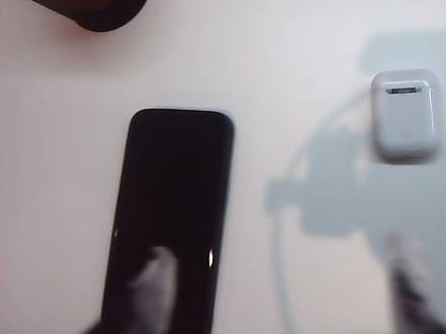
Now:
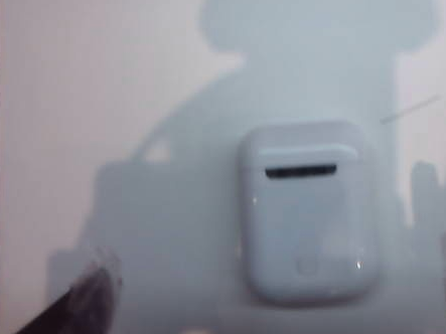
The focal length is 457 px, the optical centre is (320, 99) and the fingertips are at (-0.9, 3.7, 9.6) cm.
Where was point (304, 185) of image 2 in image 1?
[404, 97]
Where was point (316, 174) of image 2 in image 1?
[410, 92]
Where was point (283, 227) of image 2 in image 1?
[394, 116]
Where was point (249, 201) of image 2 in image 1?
[376, 104]
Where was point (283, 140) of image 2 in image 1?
[394, 76]
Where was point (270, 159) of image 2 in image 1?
[387, 84]
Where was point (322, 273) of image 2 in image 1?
[414, 137]
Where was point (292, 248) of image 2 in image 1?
[398, 125]
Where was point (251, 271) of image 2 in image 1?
[378, 138]
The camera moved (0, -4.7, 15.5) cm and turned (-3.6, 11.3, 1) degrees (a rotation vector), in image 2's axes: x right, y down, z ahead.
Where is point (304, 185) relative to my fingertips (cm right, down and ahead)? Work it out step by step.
Match in image 1: (404, 97)
Lens distortion: small
With the camera's turn undone = (404, 97) rotated by (3.6, -11.3, -1) degrees = (313, 68)
Parallax in y = 68 - 185 = -117 px
Pixels from centre = 68 - 99 = -31 px
Depth = (focal length * move down - pixels from centre * move ahead) / parallax = (457 * (-4.7) - (-31) * 15.5) / (-117) = (-2147.9 - (-480.5)) / (-117) = -1667.4 / (-117) = 14.3 cm
Right of the camera = (x - centre x) * depth / focal length = (304 - 320) * 14.3 / 457 = -0.5 cm
Down from the camera = (y - centre y) * depth / focal length = (185 - 99) * 14.3 / 457 = 2.7 cm
From the fingertips = (right, down, depth) - fingertips = (-0.5, 2.7, 14.3) - (-0.9, 3.7, 9.6) = (0.4, -1.0, 4.7) cm
Is that point where the fingertips would close? no
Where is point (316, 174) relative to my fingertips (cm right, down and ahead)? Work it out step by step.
Match in image 1: (410, 92)
Lens distortion: small
With the camera's turn undone = (410, 92) rotated by (3.6, -11.3, -1) degrees = (318, 63)
Parallax in y = 63 - 174 = -111 px
Pixels from centre = 63 - 99 = -36 px
Depth = (focal length * move down - pixels from centre * move ahead) / parallax = (457 * (-4.7) - (-36) * 15.5) / (-111) = (-2147.9 - (-558)) / (-111) = -1589.9 / (-111) = 14.3 cm
Right of the camera = (x - centre x) * depth / focal length = (316 - 320) * 14.3 / 457 = -0.1 cm
Down from the camera = (y - centre y) * depth / focal length = (174 - 99) * 14.3 / 457 = 2.3 cm
From the fingertips = (right, down, depth) - fingertips = (-0.1, 2.3, 14.3) - (-0.9, 3.7, 9.6) = (0.8, -1.4, 4.7) cm
Is that point where the fingertips would close? no
